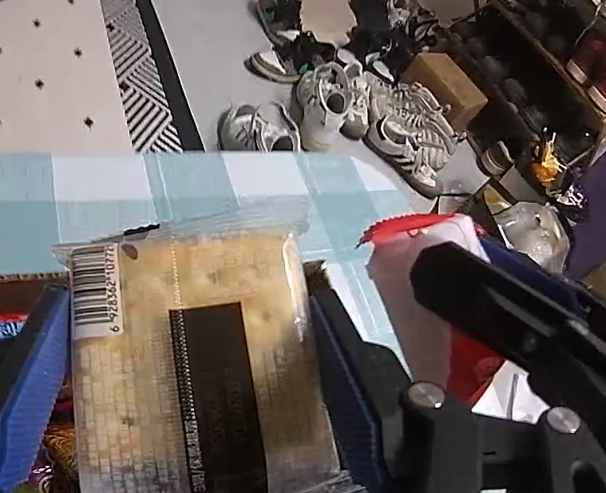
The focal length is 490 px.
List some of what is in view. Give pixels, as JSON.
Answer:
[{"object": "clear cracker pack", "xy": [203, 374]}]

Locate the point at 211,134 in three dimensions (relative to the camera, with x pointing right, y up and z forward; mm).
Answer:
(-204, 253, 1080)

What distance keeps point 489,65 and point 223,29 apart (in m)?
0.882

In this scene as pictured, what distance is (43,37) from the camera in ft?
3.231

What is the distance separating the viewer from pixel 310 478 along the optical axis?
0.347 feet

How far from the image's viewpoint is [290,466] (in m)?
0.105

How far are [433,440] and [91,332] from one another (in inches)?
3.04

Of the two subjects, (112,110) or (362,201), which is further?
(112,110)

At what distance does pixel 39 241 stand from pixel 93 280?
240 millimetres

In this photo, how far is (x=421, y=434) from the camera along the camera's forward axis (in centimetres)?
7.7

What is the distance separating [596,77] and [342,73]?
0.793m

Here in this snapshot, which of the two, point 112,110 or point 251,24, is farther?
point 251,24

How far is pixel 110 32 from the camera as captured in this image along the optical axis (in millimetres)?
1106

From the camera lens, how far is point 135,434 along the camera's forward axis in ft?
0.327

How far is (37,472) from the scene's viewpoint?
190 millimetres

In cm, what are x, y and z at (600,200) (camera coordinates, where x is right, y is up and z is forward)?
(86.4, 8.9, 122.1)

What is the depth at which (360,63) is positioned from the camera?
143.9 cm

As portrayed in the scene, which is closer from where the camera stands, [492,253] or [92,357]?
[92,357]
